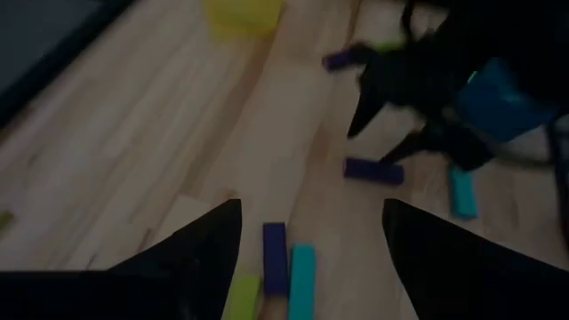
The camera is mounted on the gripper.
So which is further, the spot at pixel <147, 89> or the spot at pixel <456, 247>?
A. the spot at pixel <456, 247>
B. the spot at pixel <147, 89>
B. the spot at pixel <147, 89>
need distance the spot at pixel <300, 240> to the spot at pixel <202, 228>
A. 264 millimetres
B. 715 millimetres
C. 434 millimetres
A. 264 millimetres
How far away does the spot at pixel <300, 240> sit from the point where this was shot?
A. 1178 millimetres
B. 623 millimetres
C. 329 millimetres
C. 329 millimetres
